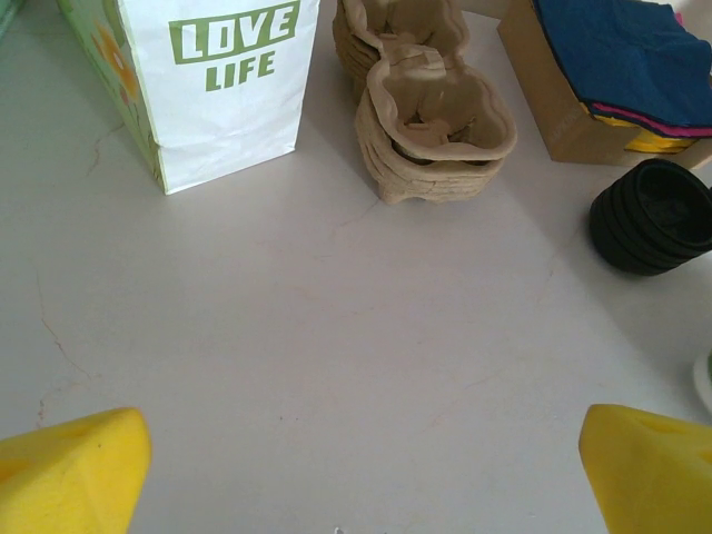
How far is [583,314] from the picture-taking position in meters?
0.36

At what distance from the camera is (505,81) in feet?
1.59

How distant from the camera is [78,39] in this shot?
0.35 m

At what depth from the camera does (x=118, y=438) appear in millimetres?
84

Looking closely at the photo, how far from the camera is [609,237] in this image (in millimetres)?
374

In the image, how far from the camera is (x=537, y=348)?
1.107 feet

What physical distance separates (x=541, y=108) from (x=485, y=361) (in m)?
0.28

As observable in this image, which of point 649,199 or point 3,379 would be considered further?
point 649,199

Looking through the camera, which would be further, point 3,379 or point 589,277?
point 589,277

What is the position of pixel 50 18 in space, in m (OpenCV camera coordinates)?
(-0.257, -0.208, 0.364)

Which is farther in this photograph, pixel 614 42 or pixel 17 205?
pixel 614 42

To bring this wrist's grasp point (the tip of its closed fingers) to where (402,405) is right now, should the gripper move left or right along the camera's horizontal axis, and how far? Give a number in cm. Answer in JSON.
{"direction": "right", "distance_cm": 2.9}

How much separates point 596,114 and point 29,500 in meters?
0.44

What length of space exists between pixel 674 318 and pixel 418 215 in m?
0.25

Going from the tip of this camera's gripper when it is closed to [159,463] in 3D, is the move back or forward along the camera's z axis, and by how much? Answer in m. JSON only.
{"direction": "forward", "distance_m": 0.149}

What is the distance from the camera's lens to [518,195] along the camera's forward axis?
408mm

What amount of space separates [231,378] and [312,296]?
77mm

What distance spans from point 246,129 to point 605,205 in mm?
305

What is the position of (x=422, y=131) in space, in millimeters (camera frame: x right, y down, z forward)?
(53, -109, 354)

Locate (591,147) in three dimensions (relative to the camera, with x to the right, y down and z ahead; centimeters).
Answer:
(23.1, -11.7, 42.8)

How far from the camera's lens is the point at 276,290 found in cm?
30.6

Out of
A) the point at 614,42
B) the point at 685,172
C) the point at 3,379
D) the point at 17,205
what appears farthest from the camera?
the point at 614,42

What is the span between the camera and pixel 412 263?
0.34 metres

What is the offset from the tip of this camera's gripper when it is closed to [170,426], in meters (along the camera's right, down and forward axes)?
(-0.109, 0.058, 0.158)

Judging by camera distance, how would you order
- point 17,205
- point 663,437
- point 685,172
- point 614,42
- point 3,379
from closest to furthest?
1. point 663,437
2. point 3,379
3. point 17,205
4. point 685,172
5. point 614,42

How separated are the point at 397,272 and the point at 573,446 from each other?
0.18m

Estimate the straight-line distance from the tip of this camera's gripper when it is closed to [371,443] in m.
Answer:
0.20
